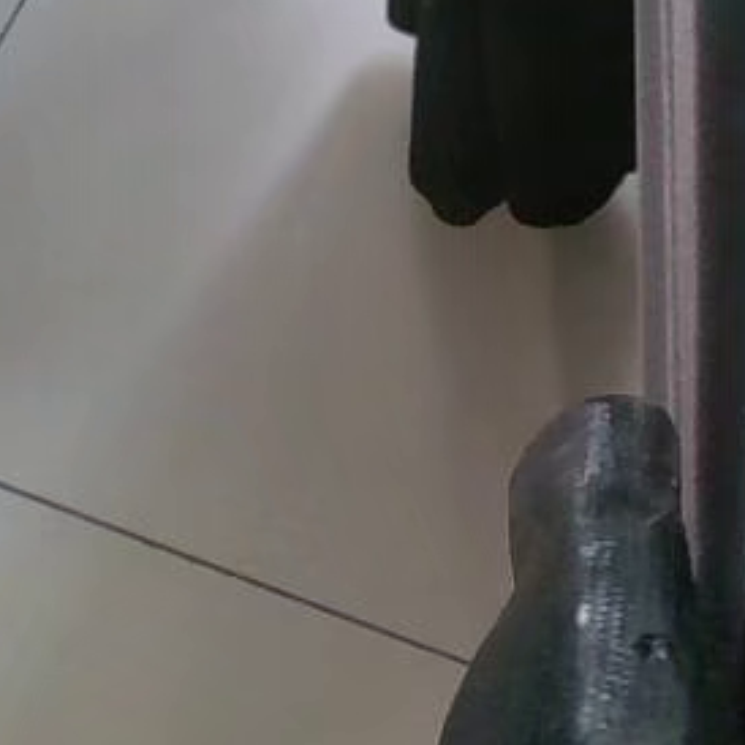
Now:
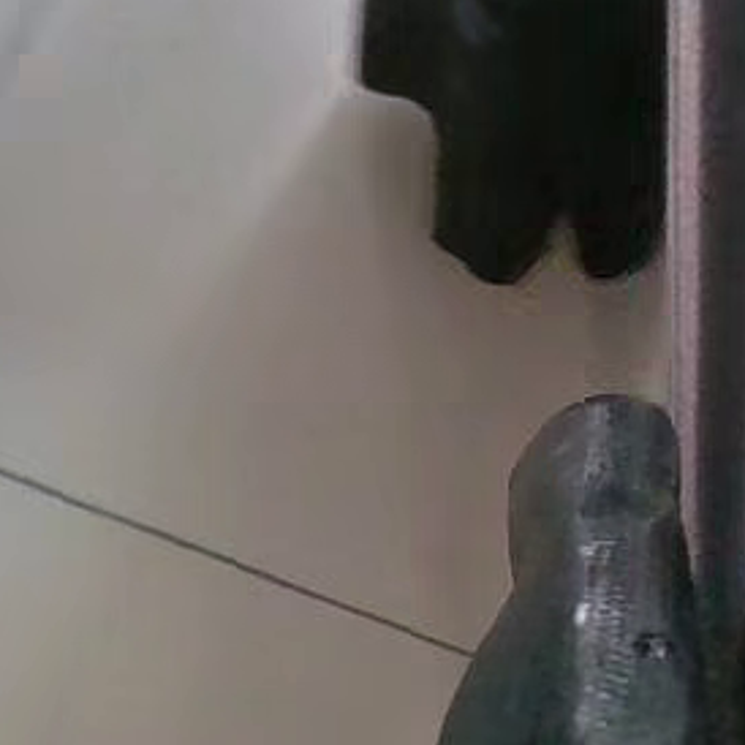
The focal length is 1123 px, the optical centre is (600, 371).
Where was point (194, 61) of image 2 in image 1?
[169, 68]
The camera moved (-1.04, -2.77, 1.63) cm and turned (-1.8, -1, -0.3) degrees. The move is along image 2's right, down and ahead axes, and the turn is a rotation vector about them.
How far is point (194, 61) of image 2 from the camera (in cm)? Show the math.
In image 1: (169, 68)
Lens distortion: small
Without the rotation = (169, 68) rotated by (1.8, 1, 0.3) degrees = (189, 30)
Shift in y = 30 − 61 = -31 px
Pixels from centre = 30 − 371 = -341 px
Depth = (focal length × move down − pixels from centre × move ahead) / shift = (1123 × (-2.77) − (-341) × 1.63) / (-31) = (-3110.71 − (-555.83)) / (-31) = -2554.88 / (-31) = 82.4 cm
